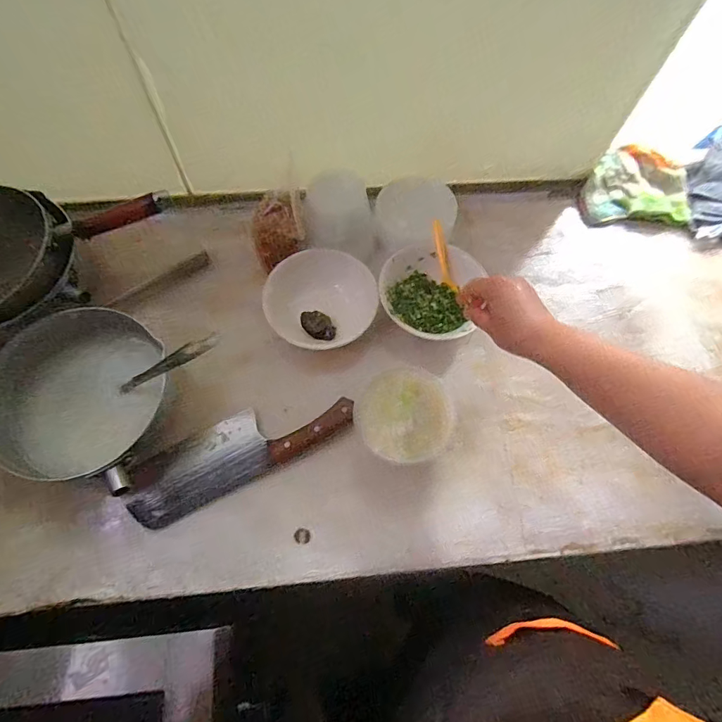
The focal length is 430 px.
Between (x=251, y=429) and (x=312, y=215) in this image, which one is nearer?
(x=251, y=429)

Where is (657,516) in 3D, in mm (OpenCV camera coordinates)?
(347, 182, 506)

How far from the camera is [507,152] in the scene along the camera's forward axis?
0.679 meters

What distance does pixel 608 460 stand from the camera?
0.532 m

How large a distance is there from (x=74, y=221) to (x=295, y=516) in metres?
0.458

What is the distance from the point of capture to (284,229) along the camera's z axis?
0.565 meters

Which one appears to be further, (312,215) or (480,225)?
(480,225)

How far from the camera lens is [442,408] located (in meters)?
0.482

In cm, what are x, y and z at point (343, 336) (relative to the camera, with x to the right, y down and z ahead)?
(-2.3, -3.1, 56.0)

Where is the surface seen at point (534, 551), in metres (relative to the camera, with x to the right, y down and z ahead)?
(0.196, 0.215, 0.489)

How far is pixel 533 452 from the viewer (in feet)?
1.744

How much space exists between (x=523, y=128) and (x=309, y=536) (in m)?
0.645

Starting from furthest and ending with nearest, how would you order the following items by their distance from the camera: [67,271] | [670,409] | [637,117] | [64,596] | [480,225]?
[637,117] > [480,225] > [67,271] > [64,596] > [670,409]

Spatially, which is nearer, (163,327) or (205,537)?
(205,537)

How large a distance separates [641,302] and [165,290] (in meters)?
0.667

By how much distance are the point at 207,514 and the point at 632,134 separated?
1.432m

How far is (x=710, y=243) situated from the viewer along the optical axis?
649mm

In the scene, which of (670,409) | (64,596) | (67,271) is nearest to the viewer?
(670,409)

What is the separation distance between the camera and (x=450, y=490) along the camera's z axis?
1.687 feet

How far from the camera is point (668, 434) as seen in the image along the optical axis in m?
0.342

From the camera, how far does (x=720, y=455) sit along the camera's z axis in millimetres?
317

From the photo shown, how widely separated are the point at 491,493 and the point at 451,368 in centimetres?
16.1

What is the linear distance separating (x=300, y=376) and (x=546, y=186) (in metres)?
0.495
